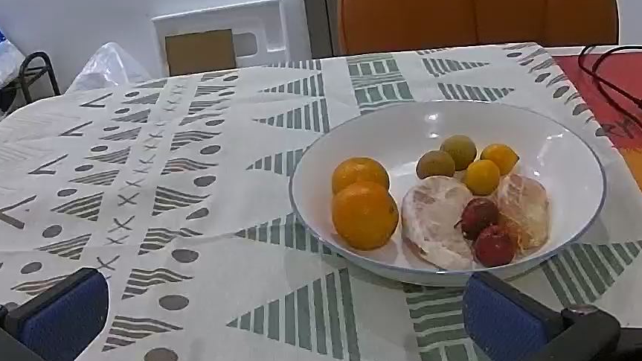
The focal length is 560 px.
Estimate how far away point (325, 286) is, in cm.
31.8
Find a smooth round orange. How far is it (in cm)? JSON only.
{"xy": [363, 208], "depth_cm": 32.4}
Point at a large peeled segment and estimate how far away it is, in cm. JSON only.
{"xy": [434, 205], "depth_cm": 33.8}
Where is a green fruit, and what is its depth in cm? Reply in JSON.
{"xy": [462, 151], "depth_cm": 38.8}
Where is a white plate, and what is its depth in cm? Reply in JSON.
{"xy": [396, 135], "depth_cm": 42.1}
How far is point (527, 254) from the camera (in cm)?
29.9
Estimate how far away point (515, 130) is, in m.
0.392
